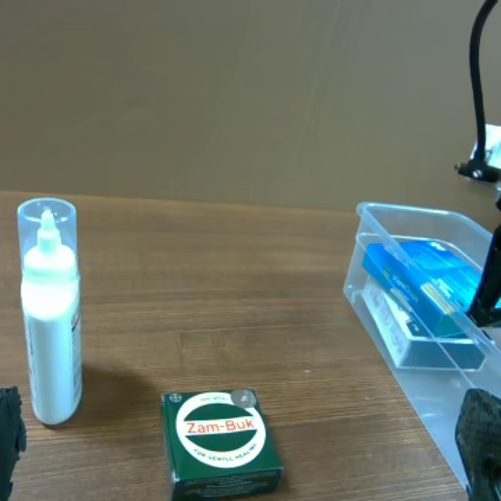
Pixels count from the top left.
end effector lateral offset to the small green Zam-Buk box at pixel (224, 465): 0.010 meters left
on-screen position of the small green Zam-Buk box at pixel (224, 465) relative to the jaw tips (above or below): below
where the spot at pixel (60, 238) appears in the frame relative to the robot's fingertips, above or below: above
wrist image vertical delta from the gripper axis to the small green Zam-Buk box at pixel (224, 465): 0.150 meters down
